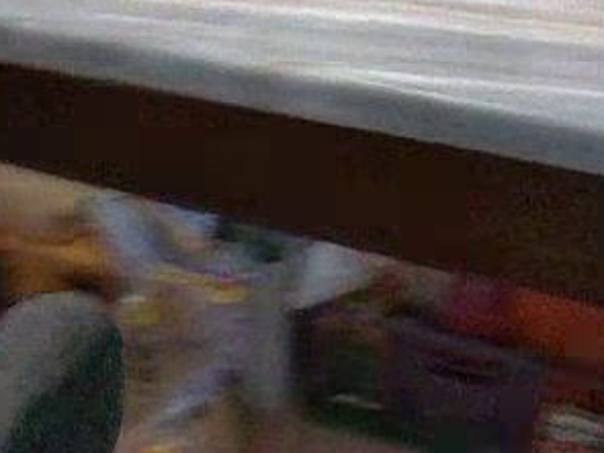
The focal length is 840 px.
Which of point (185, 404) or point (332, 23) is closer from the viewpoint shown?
point (332, 23)

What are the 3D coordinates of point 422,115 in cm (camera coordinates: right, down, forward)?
(4.1, -3.7, 28.4)

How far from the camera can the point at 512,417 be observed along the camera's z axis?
932mm

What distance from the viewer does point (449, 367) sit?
3.076 feet

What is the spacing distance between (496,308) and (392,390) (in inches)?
7.10

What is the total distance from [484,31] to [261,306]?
0.65 m

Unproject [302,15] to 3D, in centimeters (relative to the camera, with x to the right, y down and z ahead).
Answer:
(0.0, -8.4, 34.1)

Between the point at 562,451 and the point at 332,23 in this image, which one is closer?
the point at 332,23

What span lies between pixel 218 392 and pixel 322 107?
2.324 ft

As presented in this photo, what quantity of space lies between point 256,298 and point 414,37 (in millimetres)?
636

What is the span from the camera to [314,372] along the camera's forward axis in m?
1.03

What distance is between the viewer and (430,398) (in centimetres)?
97.4

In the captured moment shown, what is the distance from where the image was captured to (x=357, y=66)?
30.1 cm

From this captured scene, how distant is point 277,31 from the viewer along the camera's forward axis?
32.8 centimetres

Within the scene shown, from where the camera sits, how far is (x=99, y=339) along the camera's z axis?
3.62 inches

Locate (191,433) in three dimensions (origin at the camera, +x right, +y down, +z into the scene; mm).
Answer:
(-128, 241, 963)

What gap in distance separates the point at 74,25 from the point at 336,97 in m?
0.11

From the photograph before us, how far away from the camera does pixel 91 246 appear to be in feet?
2.96

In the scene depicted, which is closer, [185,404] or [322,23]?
[322,23]

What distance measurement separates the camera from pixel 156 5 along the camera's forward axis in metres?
0.35

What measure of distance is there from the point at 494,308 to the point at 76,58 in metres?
0.65
